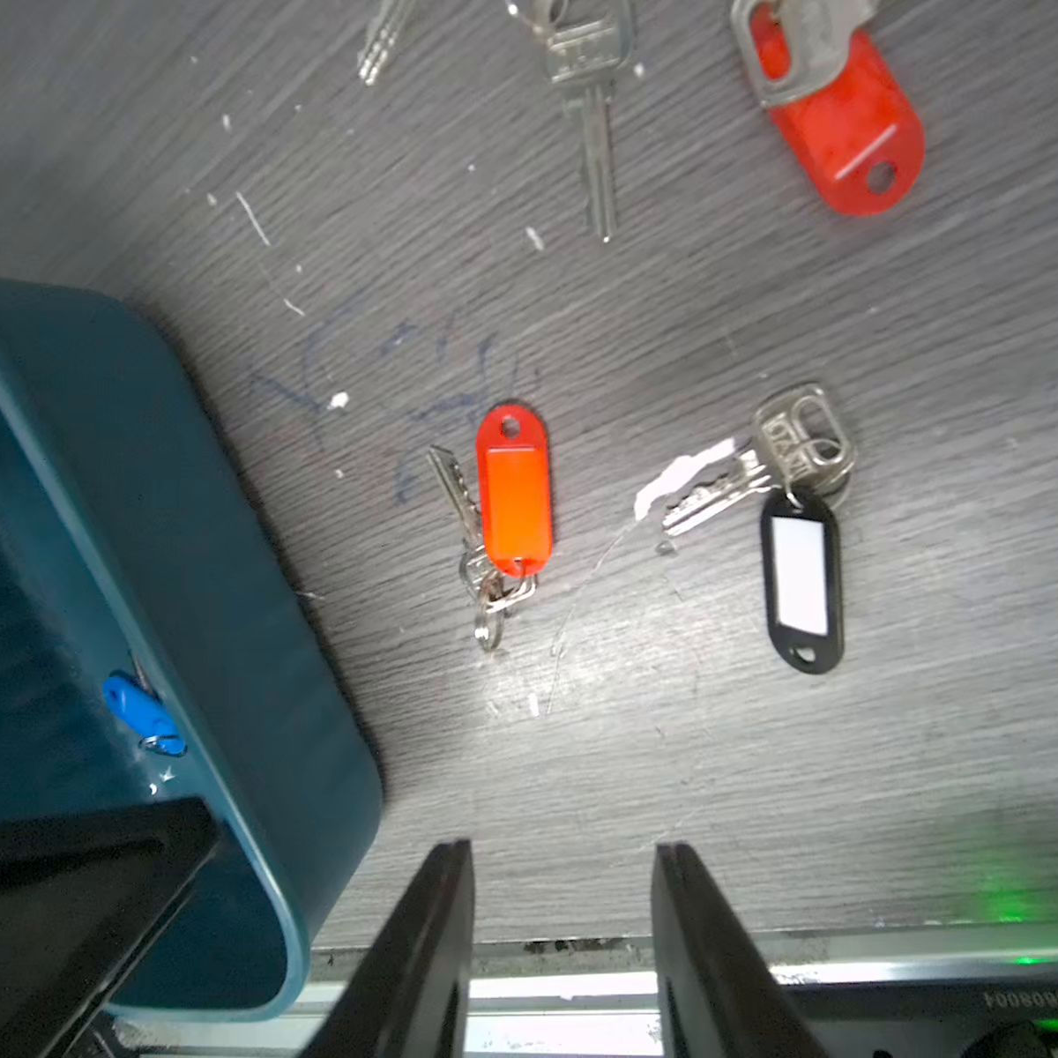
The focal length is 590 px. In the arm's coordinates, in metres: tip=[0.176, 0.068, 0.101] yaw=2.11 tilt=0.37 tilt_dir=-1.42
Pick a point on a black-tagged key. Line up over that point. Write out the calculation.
Black-tagged key: pixel (802, 586)
Going straight down, the gripper lands at: (691, 611)
Offset right in the image ≈ 0.030 m
Offset up in the image ≈ 0.015 m
Image right, in the arm's axes = (cos(yaw), sin(yaw)) = (cos(2.11), sin(2.11)) = (-0.513, 0.858)
Image up, in the arm's axes = (-sin(yaw), cos(yaw)) = (-0.858, -0.513)
Move = offset right × image right + offset up × image up = 0.030 × (-0.513, 0.858) + 0.015 × (-0.858, -0.513) = (-0.028, 0.018) m
Target = tip + move = (0.176, 0.068) + (-0.028, 0.018) = (0.148, 0.086) m
Distance to move = √((-0.028)² + 0.018²) = 0.033 m
Lined up before moving (within 0.02 m)? 0.033 ≥ 0.02, so no
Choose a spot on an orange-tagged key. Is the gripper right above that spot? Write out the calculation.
Orange-tagged key: pixel (513, 495)
Going straight down, the gripper lands at: (691, 611)
Offset right in the image ≈ -0.054 m
Offset up in the image ≈ 0.030 m
Image right, in the arm's axes = (cos(yaw), sin(yaw)) = (cos(2.11), sin(2.11)) = (-0.513, 0.858)
Image up, in the arm's axes = (-sin(yaw), cos(yaw)) = (-0.858, -0.513)
Move = offset right × image right + offset up × image up = -0.054 × (-0.513, 0.858) + 0.030 × (-0.858, -0.513) = (0.002, -0.062) m
Target = tip + move = (0.176, 0.068) + (0.002, -0.062) = (0.178, 0.006) m
Distance to move = √(0.002² + (-0.062)²) = 0.062 m
Lined up (within 0.02 m)? 0.062 ≥ 0.02, so no
